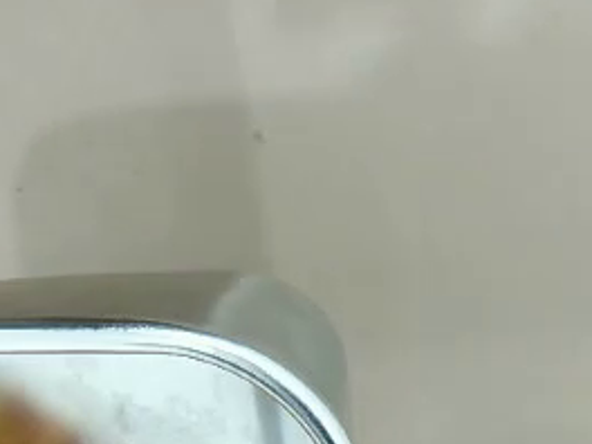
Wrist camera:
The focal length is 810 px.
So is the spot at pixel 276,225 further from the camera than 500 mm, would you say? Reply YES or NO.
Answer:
NO.
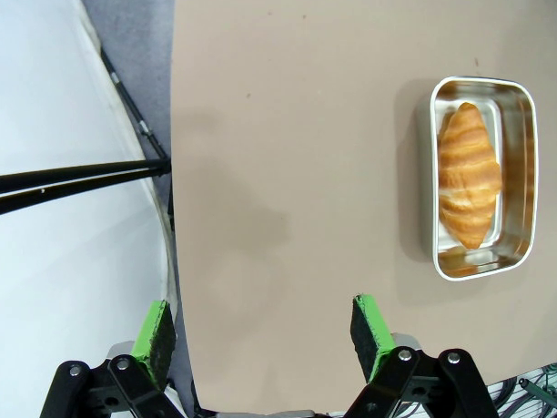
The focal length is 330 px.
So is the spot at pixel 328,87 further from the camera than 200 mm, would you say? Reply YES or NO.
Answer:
YES.
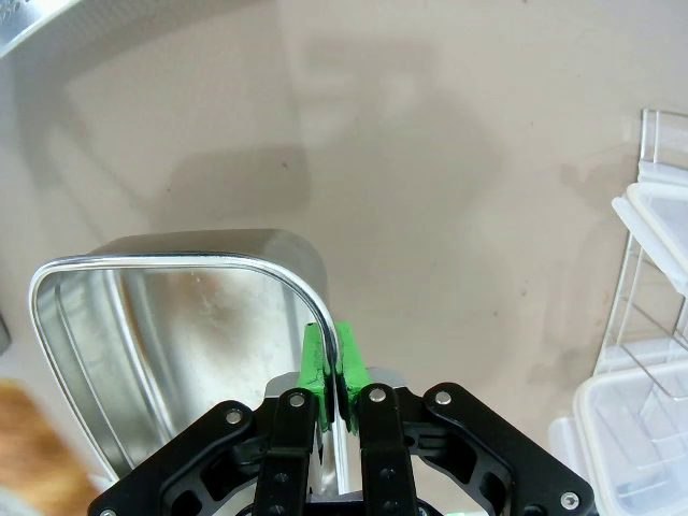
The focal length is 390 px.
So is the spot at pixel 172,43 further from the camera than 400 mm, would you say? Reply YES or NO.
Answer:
NO.
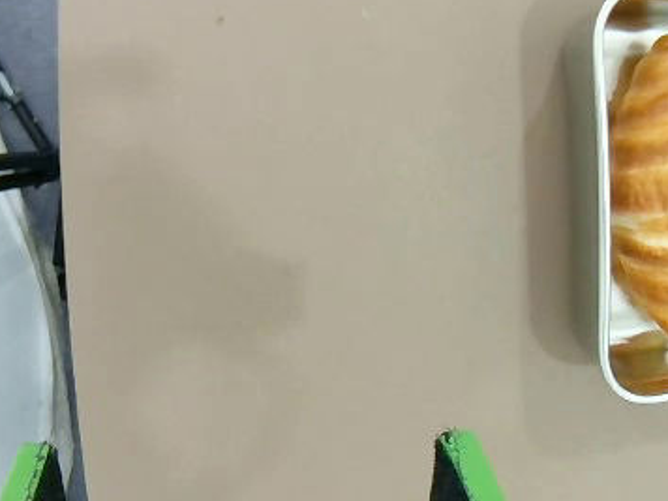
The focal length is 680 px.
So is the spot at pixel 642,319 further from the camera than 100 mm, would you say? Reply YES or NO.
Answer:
YES.
